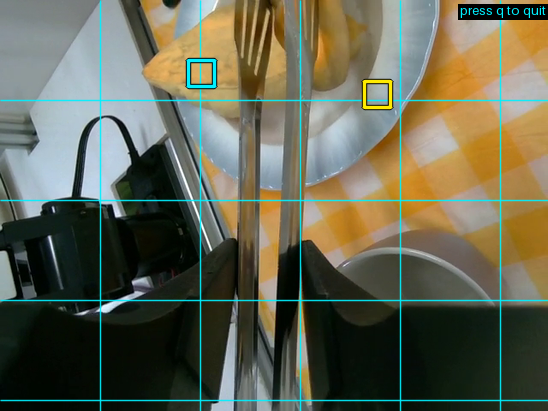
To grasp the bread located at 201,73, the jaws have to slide left.
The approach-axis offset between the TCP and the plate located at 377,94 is 3.9 inches.
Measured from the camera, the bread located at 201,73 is 9.3 inches away.
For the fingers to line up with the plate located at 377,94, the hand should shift 2.5 inches to the right.
